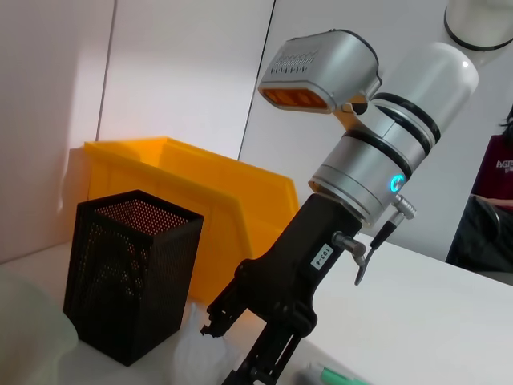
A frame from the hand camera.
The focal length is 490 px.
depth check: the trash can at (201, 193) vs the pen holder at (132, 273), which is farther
the trash can

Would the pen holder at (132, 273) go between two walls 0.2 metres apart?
yes

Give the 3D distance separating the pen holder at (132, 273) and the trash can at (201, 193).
4.7 inches

